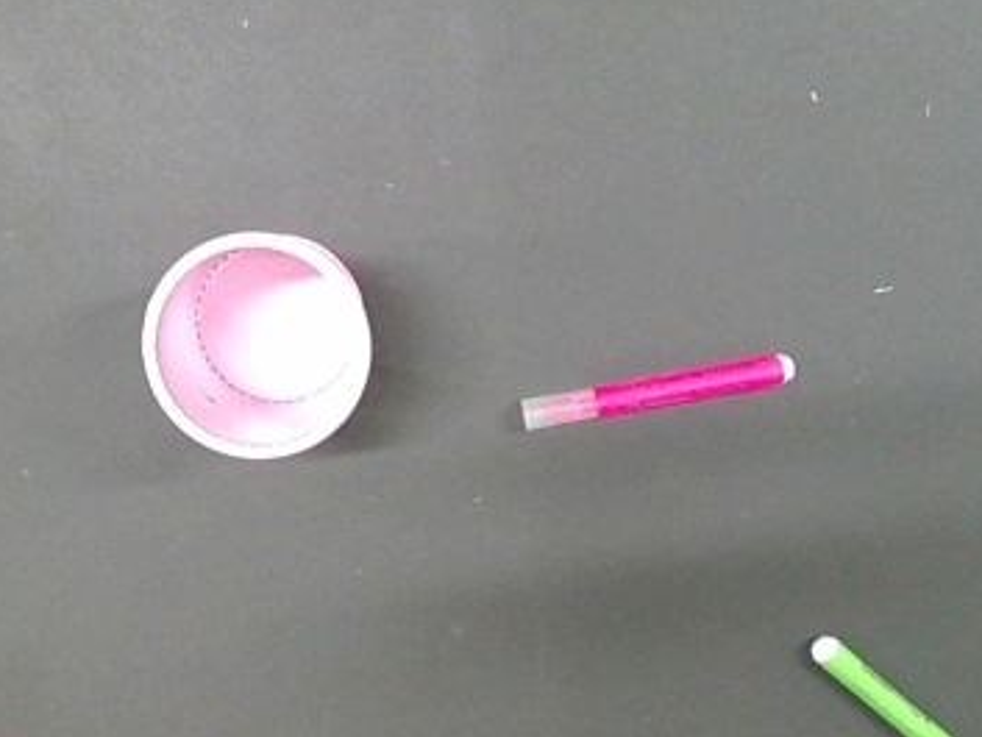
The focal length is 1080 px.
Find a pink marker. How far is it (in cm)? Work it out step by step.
Location: (752, 374)
Opposite edges: (523, 415), (794, 367)
Size in the image = √((794 − 523)² + (415 − 367)²) = 275 px
Physical size ≈ 13.5 cm
Distance = focal length × physical size ÷ size in the image = 1080 × 13.5 ÷ 275 = 53.0 cm
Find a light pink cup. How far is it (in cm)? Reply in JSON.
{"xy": [257, 332], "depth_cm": 52.0}
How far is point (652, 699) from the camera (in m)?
0.58
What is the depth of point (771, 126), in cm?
50.2
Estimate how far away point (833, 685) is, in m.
0.58
